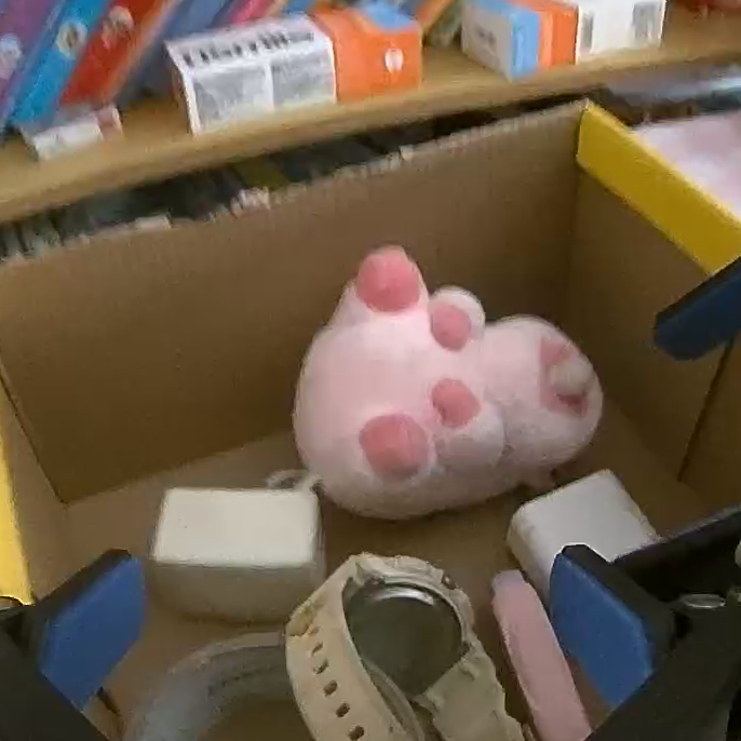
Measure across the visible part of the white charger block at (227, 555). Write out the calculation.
True size ~ 5.4 cm
Edge pixels: (151, 555), (322, 556)
Apparent size = sqrt((322 - 151)**2 + (556 - 555)**2) = 171 px
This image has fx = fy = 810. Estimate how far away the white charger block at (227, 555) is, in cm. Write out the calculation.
Depth = focal length * true size / apparent size = 810 * 5.4 / 171 = 25.6 cm
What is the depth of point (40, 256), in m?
0.236
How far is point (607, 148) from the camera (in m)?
0.279
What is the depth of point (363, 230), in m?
0.277
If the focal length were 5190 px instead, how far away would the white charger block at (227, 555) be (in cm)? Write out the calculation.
Depth = focal length * true size / apparent size = 5190 * 5.4 / 171 = 163.9 cm
